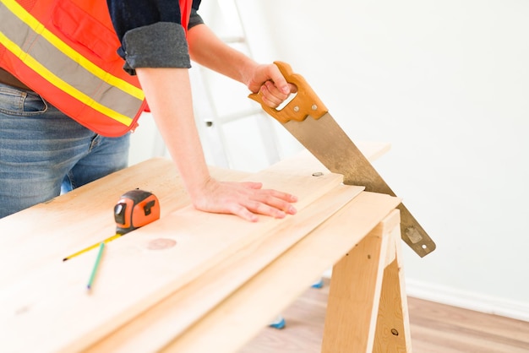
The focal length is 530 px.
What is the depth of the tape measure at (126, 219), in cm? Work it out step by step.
Edges: (63, 259), (160, 215)
Actual size ≈ 20.3 cm
Size in pixels = sqrt((160 - 63)^2 + (259 - 215)^2) = 107 px
Distance = focal length * actual size / size in pixels = 530 * 20.3 / 107 = 100.6 cm
